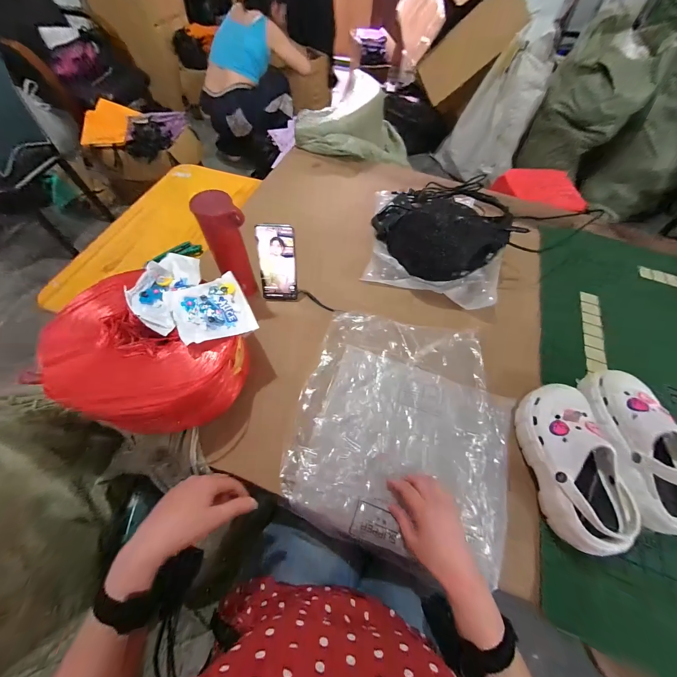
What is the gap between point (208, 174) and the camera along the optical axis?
88.2cm

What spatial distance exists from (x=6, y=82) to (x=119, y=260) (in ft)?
4.291

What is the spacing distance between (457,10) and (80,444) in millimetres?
2860

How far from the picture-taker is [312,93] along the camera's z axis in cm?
215.3

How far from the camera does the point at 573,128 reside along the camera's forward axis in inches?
66.14

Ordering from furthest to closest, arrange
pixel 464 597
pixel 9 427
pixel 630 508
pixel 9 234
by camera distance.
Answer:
1. pixel 9 234
2. pixel 9 427
3. pixel 630 508
4. pixel 464 597

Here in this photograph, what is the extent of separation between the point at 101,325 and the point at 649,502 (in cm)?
86.5

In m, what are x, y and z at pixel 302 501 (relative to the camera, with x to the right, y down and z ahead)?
(-0.057, 0.261, 0.460)

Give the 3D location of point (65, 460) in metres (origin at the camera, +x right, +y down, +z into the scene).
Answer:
(-0.583, 0.260, 0.613)

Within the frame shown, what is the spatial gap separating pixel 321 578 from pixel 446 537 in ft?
0.971

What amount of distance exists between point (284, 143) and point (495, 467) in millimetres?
1376

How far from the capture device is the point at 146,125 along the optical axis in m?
1.543

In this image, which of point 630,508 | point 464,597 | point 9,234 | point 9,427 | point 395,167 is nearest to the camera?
point 464,597

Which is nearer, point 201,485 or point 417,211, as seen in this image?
point 201,485

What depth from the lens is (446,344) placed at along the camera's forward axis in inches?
23.36

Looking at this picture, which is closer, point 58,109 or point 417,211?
point 417,211

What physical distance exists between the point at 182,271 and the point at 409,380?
18.33 inches

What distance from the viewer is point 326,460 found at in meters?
0.486

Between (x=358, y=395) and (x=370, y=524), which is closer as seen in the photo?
(x=370, y=524)

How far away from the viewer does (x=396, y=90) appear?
7.244 ft

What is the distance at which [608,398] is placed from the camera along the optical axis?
487 millimetres

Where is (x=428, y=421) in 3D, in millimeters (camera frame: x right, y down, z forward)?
(165, 153, 527)

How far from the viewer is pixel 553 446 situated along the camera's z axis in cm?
45.0
